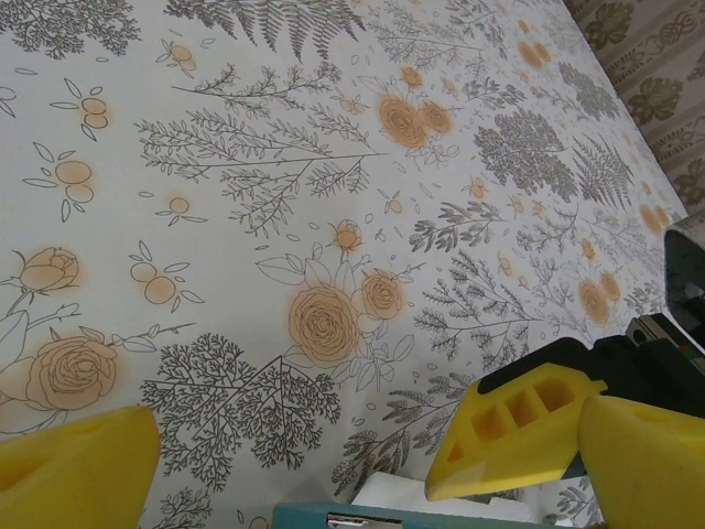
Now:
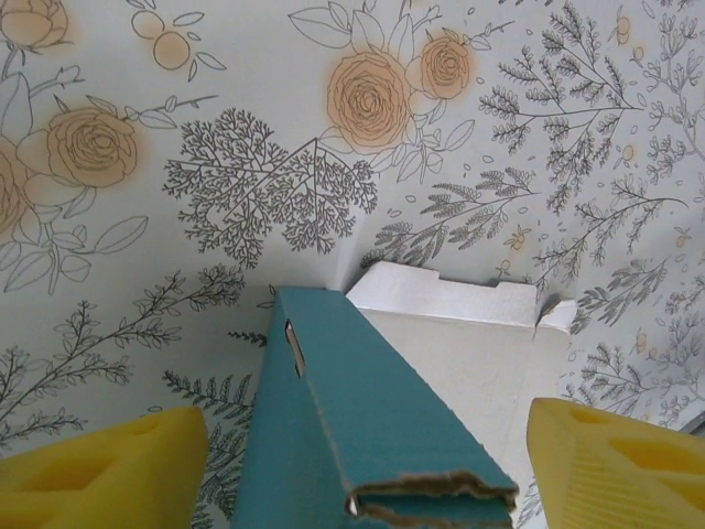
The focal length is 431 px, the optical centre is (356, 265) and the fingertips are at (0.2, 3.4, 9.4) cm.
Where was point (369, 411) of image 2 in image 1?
out of view
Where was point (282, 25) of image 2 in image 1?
[251, 270]
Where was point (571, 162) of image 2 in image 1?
[502, 365]
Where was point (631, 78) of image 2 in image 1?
[525, 298]
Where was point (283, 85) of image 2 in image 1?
[252, 313]
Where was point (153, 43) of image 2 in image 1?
[145, 285]
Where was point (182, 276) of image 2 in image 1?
[143, 506]
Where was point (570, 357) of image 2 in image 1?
out of view
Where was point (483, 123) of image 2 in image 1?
[420, 337]
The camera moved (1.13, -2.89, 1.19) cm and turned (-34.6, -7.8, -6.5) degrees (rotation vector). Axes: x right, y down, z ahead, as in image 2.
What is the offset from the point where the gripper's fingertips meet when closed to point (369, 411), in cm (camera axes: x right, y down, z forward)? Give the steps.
In image 1: out of view, so can't triangulate
Estimated depth ≈ 8.3 cm
Right of the camera = (x - centre x) · depth / focal length = (369 - 356) · 8.3 / 431 = 0.3 cm
Down from the camera = (y - centre y) · depth / focal length = (411 - 265) · 8.3 / 431 = 2.8 cm
From the fingertips = (right, down, depth) - fingertips = (0.3, 2.8, 8.3) - (0.2, 3.4, 9.4) = (0.1, -0.6, -1.1) cm
If I closed now, would that point be between the fingertips? yes
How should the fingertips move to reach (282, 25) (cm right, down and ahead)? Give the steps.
In image 1: (251, 270)
Lens distortion: small
Corrected for the turn = (251, 270) rotated by (34.6, 7.8, 6.5) degrees = (315, -33)
Parallax in y = -33 - 25 = -58 px
Pixels from centre = -33 - 265 = -298 px
Depth = (focal length · move down - pixels from centre · move ahead) / parallax = (431 · (-2.89) - (-298) · 1.19) / (-58) = (-1245.59 - (-354.62)) / (-58) = -890.97 / (-58) = 15.4 cm
Right of the camera = (x - centre x) · depth / focal length = (282 - 356) · 15.4 / 431 = -2.6 cm
Down from the camera = (y - centre y) · depth / focal length = (25 - 265) · 15.4 / 431 = -8.6 cm
From the fingertips = (right, down, depth) - fingertips = (-2.6, -8.6, 15.4) - (0.2, 3.4, 9.4) = (-2.8, -12.0, 6.0) cm
If I closed now, would that point be between the fingertips? no
